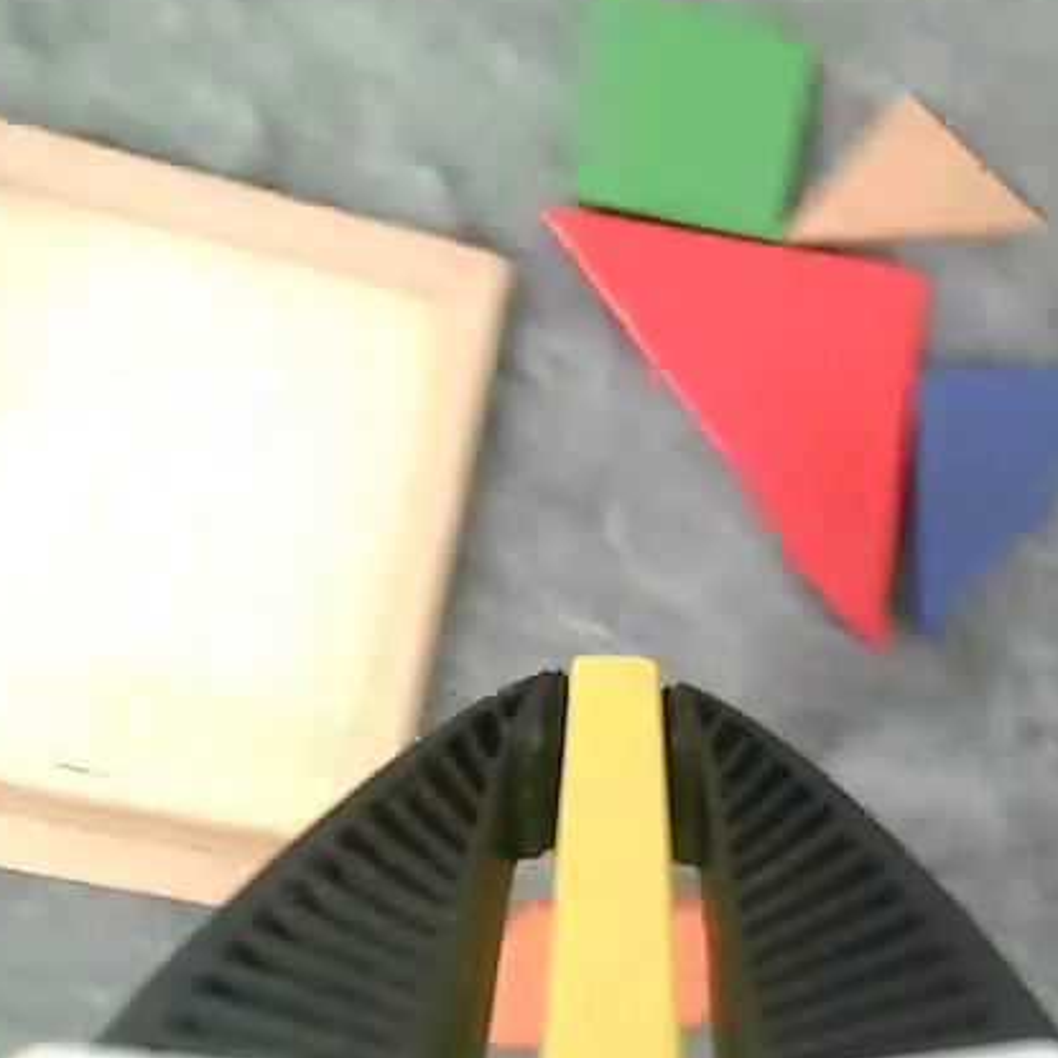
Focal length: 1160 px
Give me the width of the green square, please. (in millimeters) Number only.
40
Find the distance between the tan triangle seen at <906, 179> and the camera. (in millimeters) Number only.
207
How far is the red triangle seen at <791, 381> from the dark blue triangle seen at <1008, 444> (millimeters)? Number only.
42
